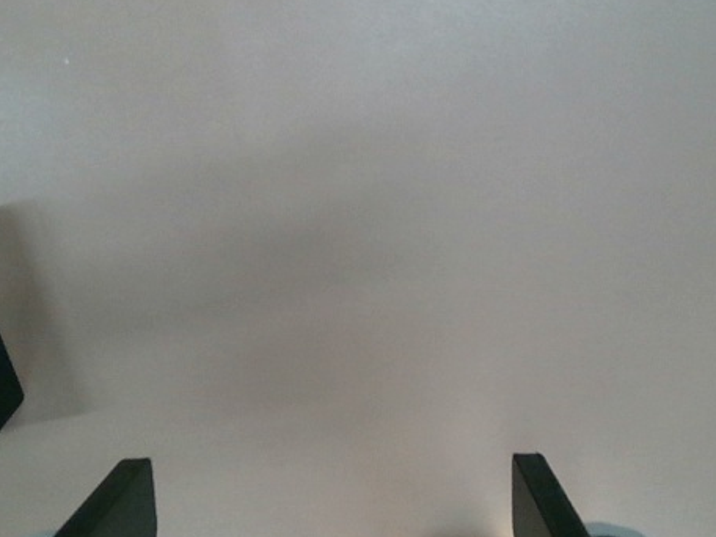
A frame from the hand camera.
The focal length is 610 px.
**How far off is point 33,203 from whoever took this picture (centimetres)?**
63.8 cm

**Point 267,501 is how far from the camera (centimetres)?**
75.7 cm

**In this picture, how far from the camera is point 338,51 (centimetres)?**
58.2 cm

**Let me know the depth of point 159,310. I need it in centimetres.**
67.6 cm

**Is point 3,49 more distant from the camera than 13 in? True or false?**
true

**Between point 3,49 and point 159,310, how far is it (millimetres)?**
301 mm

